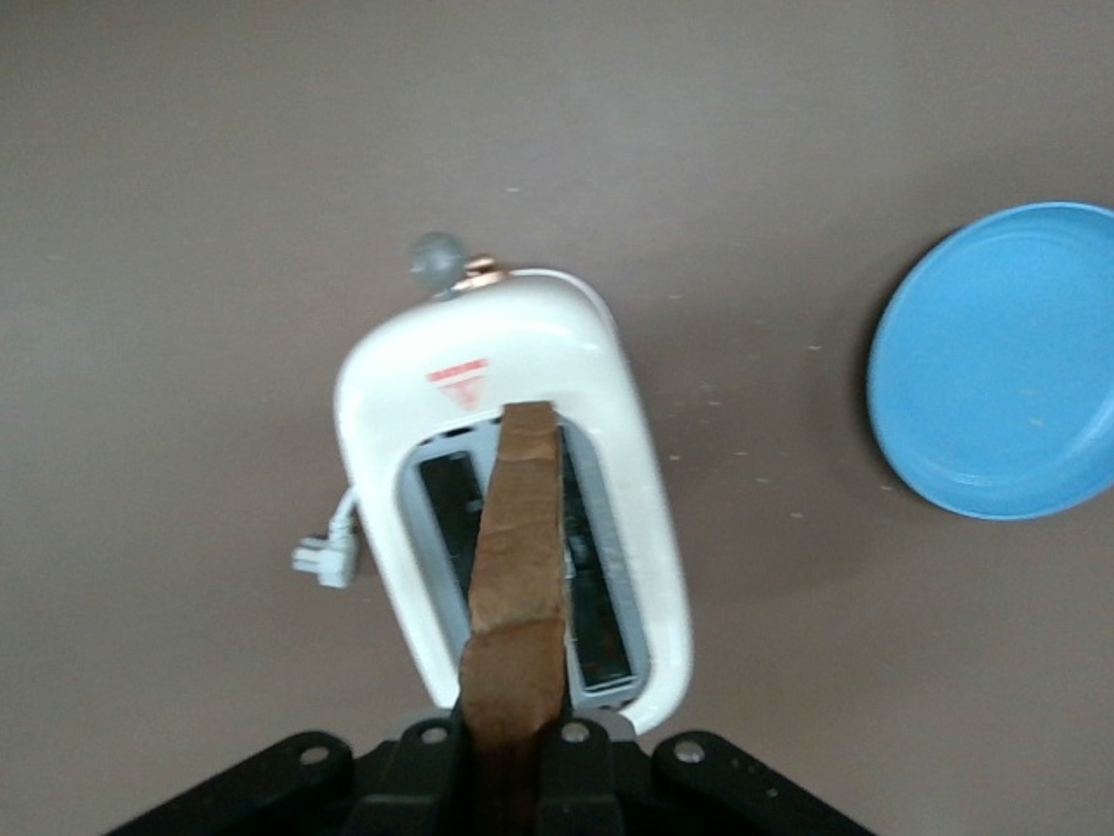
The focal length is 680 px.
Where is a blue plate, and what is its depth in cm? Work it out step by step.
Location: (993, 356)
Endpoints: (990, 216), (990, 518)
Span in pixels = 518 − 216 = 302 px
Actual span ≈ 19.2 cm
Distance = focal length × actual span ÷ span in pixels = 680 × 19.2 ÷ 302 = 43.2 cm
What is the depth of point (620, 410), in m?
0.283
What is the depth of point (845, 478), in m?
0.455
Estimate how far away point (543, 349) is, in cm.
27.1
